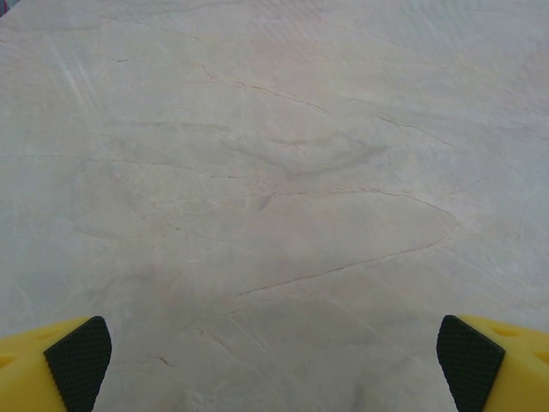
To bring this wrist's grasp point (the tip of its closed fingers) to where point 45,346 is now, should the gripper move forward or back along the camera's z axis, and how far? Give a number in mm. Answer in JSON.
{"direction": "back", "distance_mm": 20}

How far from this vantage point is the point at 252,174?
194mm

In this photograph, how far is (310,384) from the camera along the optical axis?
130mm

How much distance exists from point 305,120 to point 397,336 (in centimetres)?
14.2

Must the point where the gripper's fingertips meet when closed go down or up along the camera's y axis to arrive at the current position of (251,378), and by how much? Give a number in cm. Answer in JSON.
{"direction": "down", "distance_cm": 3.2}

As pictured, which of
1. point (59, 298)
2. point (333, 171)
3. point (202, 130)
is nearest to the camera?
point (59, 298)

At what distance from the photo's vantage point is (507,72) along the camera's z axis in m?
0.257

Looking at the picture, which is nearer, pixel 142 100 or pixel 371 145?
pixel 371 145

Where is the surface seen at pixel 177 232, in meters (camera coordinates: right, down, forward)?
(-0.047, 0.013, 0.171)

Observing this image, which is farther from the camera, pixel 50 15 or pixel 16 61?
pixel 50 15

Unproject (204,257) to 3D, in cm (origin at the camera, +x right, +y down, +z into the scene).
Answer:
(-3.1, 2.4, 16.3)

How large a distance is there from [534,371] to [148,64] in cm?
28.4

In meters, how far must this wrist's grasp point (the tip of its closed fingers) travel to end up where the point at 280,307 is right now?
0.057

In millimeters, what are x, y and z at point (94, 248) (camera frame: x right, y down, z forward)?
(-86, 20, 165)

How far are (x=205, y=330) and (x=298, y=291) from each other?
1.74 inches

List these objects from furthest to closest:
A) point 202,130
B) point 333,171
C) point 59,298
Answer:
point 202,130
point 333,171
point 59,298

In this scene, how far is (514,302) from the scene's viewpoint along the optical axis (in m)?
0.150

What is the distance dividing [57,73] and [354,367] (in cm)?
28.5

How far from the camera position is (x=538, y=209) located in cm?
18.0

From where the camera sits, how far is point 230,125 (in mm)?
219

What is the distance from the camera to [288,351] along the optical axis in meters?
0.138

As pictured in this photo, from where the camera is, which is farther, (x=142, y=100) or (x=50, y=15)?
(x=50, y=15)

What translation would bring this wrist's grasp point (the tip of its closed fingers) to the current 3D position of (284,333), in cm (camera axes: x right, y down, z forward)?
(0.5, 1.8, 4.9)

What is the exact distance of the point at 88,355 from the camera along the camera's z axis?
0.085m

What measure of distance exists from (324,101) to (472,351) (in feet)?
0.622

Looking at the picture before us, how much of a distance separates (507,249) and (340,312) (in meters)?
0.092

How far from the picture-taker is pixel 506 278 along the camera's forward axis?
0.514 feet
